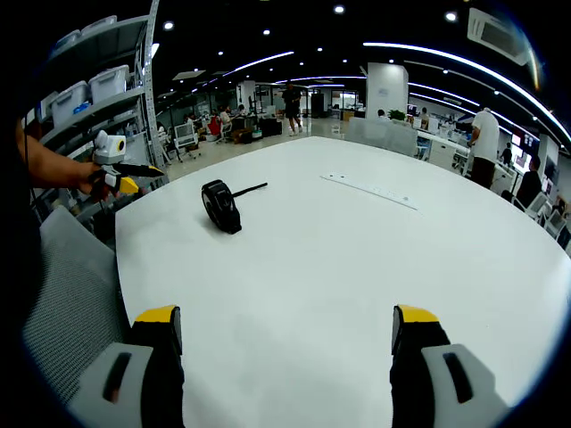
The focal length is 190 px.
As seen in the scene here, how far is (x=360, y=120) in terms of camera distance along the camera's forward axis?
99.2 cm

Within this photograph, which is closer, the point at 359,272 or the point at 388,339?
the point at 388,339

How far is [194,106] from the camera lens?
522.0 cm

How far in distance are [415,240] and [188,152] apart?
15.916 feet

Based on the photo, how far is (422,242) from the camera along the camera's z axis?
11.82 inches

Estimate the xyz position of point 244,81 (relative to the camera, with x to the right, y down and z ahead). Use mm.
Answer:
(-1559, -5064, 5357)

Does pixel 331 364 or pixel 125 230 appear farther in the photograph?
pixel 125 230

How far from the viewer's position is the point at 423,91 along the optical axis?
396.9 cm

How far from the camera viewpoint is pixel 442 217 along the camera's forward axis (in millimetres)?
367

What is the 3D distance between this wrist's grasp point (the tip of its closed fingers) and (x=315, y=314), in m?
0.11

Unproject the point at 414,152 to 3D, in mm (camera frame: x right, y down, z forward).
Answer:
(707, -379, 826)

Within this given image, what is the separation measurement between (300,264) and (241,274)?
0.298 feet

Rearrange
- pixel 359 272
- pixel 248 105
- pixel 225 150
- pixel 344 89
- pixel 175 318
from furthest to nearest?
pixel 248 105
pixel 344 89
pixel 225 150
pixel 359 272
pixel 175 318

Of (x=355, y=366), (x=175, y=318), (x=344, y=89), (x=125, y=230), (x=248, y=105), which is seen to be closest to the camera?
(x=175, y=318)

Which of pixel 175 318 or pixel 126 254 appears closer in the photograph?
pixel 175 318

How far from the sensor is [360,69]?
423.9 centimetres

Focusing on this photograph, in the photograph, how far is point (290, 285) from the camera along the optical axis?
252 mm

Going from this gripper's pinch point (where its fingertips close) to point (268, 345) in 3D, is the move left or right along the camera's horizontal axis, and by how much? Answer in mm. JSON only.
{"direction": "left", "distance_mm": 24}

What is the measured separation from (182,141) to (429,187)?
13.546ft

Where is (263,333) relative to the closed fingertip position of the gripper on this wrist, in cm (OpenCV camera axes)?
(-3.1, 7.1, 6.7)

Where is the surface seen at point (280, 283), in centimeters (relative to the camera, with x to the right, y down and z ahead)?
(-0.9, 8.7, 25.5)

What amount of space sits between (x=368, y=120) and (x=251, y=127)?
4236 millimetres

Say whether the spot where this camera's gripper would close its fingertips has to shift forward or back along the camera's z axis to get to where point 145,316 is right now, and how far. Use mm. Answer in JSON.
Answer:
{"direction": "back", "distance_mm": 47}

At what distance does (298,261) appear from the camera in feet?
0.94

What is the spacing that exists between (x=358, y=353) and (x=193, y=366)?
7.43 inches

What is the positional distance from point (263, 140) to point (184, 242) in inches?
186.28

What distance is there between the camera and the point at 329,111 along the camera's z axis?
5570mm
